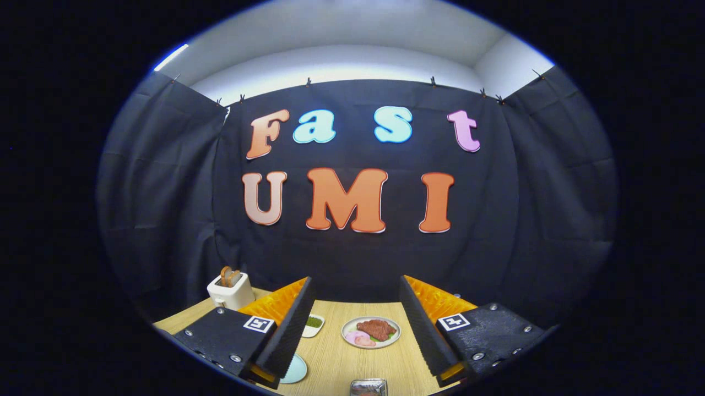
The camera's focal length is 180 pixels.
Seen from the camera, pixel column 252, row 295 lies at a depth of 59.9 cm.
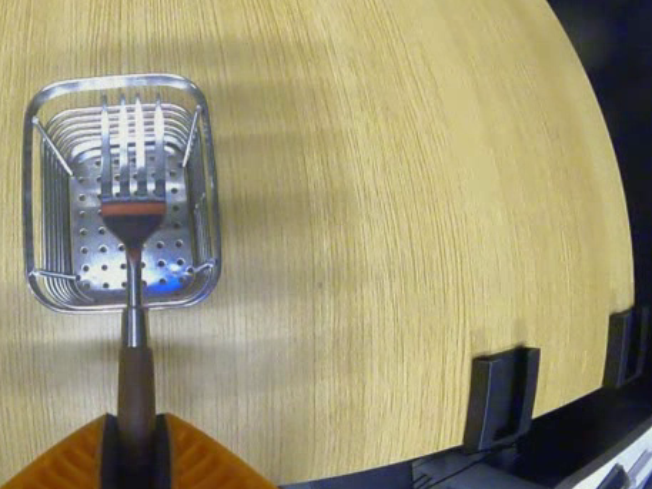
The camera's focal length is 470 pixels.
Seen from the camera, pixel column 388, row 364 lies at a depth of 28.9 cm.
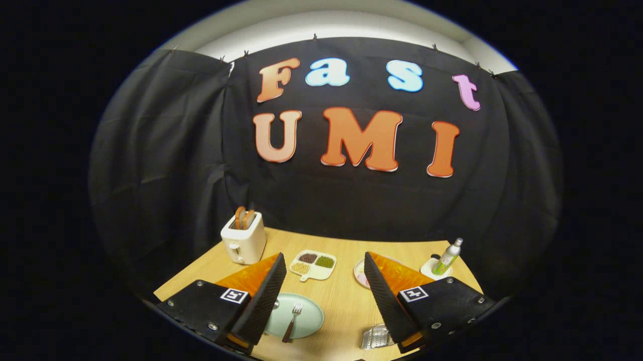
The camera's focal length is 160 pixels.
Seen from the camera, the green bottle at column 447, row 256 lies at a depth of 40.3 cm.
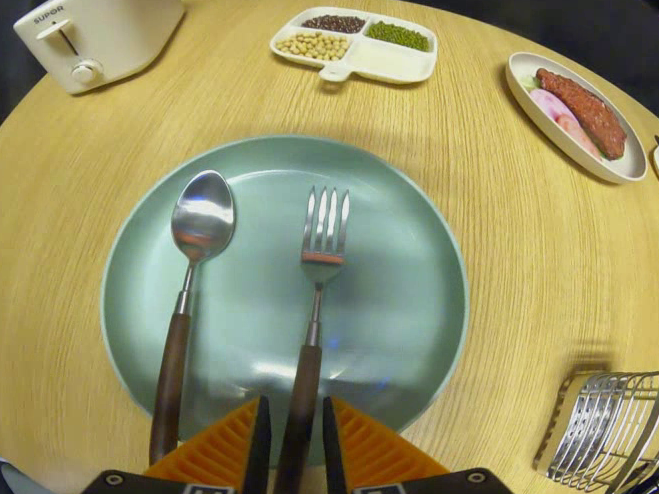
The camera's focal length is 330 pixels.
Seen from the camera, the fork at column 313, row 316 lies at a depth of 17.6 cm.
